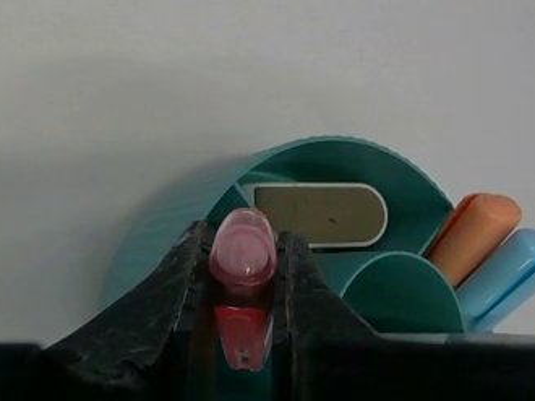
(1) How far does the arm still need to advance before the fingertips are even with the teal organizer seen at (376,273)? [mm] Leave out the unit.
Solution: 33
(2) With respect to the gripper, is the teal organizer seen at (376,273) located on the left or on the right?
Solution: right
